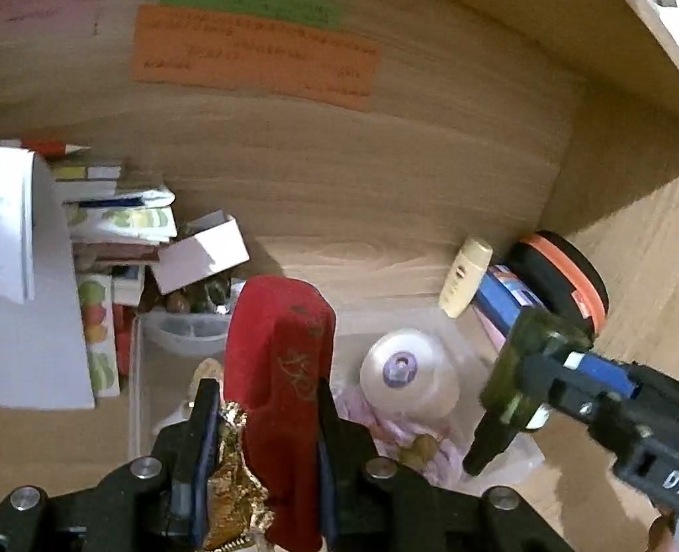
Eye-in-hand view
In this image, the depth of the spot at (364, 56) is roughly 317 mm.
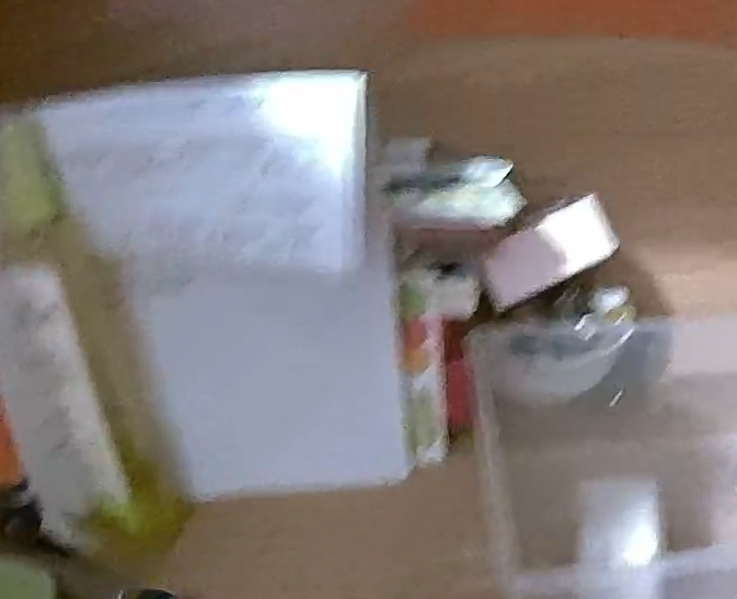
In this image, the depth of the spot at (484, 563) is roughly 287 mm.
